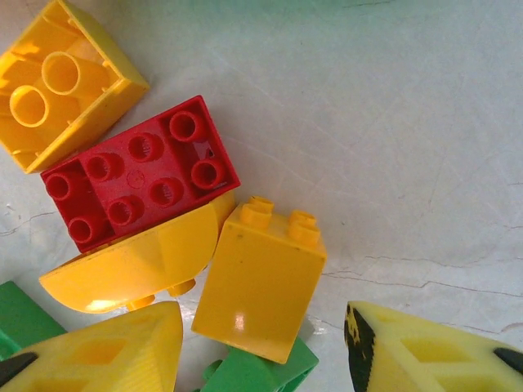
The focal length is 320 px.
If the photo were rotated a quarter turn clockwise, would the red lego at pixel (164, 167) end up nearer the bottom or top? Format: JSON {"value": "top"}
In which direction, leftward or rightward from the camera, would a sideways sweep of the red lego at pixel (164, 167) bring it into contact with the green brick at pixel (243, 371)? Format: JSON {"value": "rightward"}
